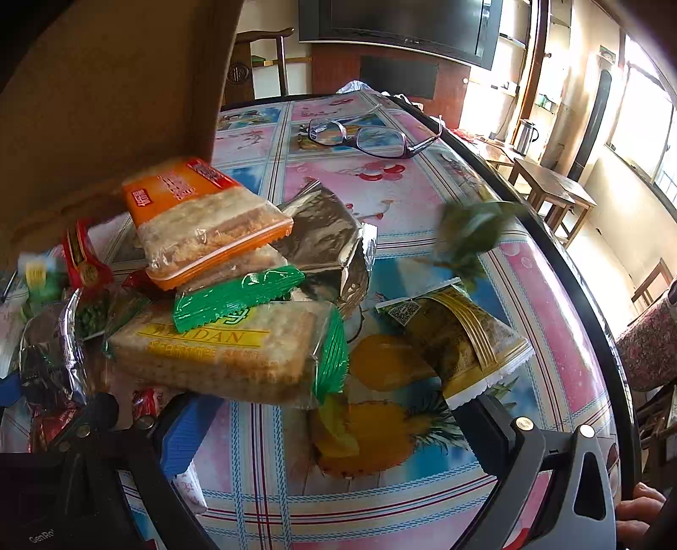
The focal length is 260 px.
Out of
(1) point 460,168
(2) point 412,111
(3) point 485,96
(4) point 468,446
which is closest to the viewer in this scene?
(4) point 468,446

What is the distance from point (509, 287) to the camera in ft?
0.446

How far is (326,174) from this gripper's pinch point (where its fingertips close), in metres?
0.171

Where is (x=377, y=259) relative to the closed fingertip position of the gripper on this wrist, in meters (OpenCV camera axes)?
(0.025, -0.056, 0.027)

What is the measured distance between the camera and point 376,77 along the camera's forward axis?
1.139 m

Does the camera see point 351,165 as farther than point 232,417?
Yes

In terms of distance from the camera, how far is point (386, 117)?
0.305m

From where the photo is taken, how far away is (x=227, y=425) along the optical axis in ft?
0.322

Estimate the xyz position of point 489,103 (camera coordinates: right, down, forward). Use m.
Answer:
(1.169, -1.419, 1.306)

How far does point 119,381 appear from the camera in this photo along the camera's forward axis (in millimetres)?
103

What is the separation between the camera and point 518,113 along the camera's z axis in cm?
128.1

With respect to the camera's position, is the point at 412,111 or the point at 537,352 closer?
the point at 537,352

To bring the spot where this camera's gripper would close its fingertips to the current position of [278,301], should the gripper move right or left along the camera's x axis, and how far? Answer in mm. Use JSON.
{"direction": "left", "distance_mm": 21}

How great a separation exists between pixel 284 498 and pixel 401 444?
0.055m

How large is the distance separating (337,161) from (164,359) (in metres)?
0.232

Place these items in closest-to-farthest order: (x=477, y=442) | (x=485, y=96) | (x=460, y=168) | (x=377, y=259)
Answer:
(x=477, y=442) → (x=377, y=259) → (x=460, y=168) → (x=485, y=96)

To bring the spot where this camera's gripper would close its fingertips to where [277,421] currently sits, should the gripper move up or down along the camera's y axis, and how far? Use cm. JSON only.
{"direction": "down", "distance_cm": 1.9}

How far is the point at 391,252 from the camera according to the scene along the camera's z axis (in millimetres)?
159

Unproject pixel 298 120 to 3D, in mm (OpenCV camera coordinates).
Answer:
(-56, -265, 335)

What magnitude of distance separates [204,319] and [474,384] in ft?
0.312

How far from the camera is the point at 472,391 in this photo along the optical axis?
0.245ft

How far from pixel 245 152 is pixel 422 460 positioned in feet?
1.057

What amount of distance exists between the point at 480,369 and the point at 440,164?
21.8cm

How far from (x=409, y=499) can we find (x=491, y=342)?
0.238ft

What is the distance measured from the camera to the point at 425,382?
11.1cm

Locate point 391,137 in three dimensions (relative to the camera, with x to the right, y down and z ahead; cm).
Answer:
(6.6, -17.8, 25.7)
